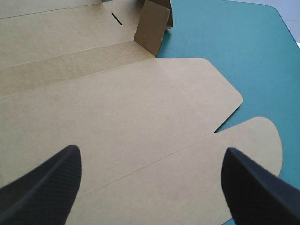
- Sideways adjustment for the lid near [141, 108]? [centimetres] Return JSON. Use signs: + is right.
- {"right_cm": -1.6}
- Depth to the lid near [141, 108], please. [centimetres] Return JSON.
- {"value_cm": 37.5}
